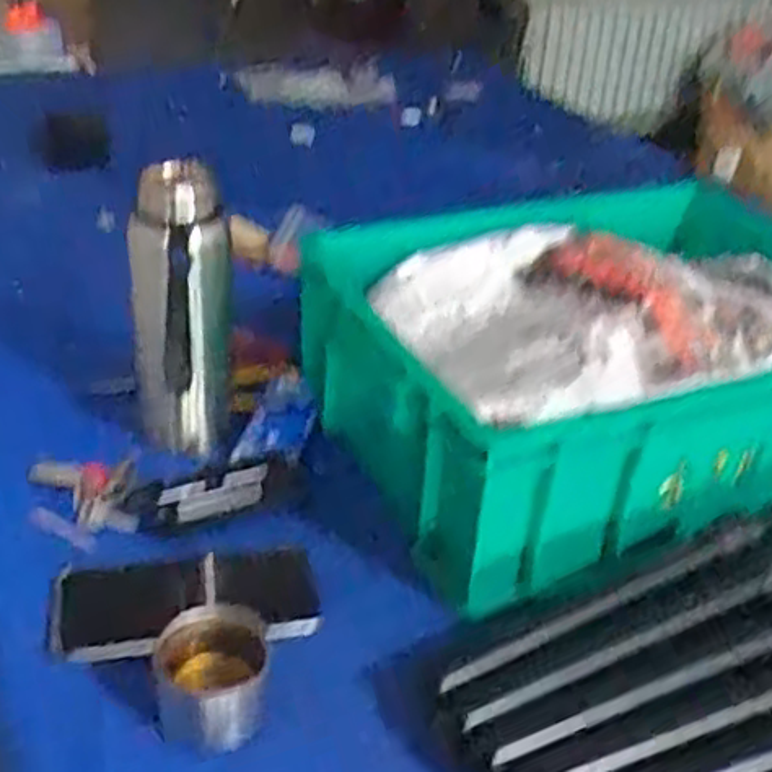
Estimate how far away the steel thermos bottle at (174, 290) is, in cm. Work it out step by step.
Endpoints: (175, 157), (192, 458)
Physical size ~ 22.3 cm
Size in the image = sqrt((192 - 175)**2 + (458 - 157)**2) = 301 px
Focal length ~ 990 px
Depth = focal length * physical size / size in the image = 990 * 22.3 / 301 = 73.3 cm
